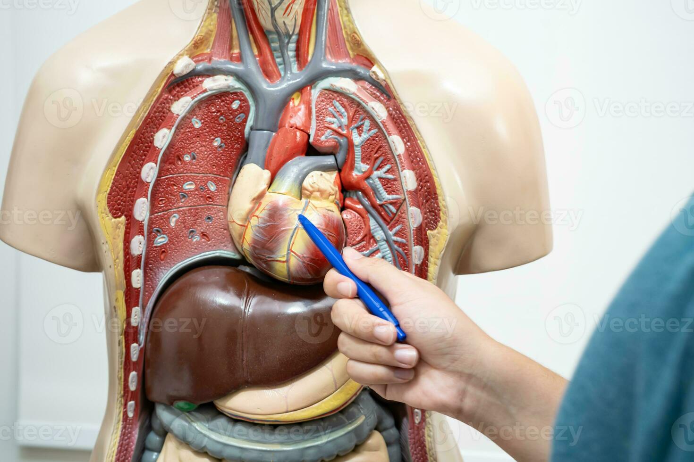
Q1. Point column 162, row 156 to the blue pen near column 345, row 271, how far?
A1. approx. 8.6 inches

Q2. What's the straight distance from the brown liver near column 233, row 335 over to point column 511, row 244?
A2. approx. 10.5 inches

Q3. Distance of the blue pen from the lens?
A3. approx. 33.0 inches

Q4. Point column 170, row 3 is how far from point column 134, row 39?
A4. approx. 2.0 inches

